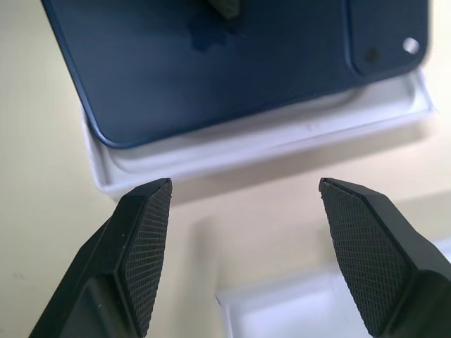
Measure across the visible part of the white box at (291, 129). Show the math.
Actual size ≈ 18.2 cm
Opposite edges: (90, 163), (432, 106)
Size in the image = √((432 - 90)² + (163 - 106)²) = 347 px
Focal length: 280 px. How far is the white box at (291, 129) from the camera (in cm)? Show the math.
Depth = focal length × actual size / size in the image = 280 × 18.2 / 347 = 14.7 cm
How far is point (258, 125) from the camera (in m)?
0.140
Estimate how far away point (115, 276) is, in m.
0.057
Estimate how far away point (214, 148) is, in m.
0.137
